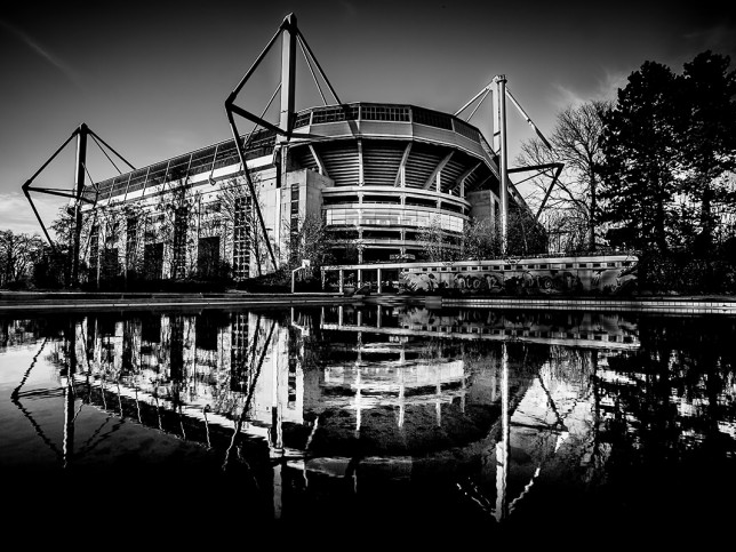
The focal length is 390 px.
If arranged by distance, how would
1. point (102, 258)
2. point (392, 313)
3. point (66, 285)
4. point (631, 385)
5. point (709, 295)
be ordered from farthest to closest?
1. point (102, 258)
2. point (66, 285)
3. point (709, 295)
4. point (392, 313)
5. point (631, 385)

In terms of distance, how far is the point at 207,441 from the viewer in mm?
2127

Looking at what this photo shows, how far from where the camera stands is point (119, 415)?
2583 millimetres

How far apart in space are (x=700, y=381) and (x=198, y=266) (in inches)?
1507

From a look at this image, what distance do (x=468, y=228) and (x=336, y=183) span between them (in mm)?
21178

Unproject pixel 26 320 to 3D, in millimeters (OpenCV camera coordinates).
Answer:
(-9325, 1214, 10406)

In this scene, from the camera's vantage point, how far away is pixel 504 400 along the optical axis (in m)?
3.13

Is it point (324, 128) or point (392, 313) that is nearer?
point (392, 313)

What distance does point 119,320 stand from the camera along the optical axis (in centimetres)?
1031

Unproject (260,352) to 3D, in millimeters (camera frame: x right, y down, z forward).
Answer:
(-1563, 1103, 5575)

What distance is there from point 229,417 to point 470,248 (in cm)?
3574

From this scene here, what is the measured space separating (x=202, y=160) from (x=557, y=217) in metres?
58.2

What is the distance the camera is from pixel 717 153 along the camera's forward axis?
2185cm

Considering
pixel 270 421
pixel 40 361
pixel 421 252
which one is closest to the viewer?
pixel 270 421

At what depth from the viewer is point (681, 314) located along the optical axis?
14.6m

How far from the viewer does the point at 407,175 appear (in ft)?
183

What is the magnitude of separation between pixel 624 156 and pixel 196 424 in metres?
27.8

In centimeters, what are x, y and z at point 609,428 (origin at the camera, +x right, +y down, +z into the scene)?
(153, 96, 249)

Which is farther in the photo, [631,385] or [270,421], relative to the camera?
[631,385]

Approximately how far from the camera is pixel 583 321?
1194 cm

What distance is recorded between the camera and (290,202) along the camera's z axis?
5065 centimetres

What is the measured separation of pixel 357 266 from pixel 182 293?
57.7 feet

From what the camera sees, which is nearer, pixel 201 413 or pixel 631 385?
pixel 201 413
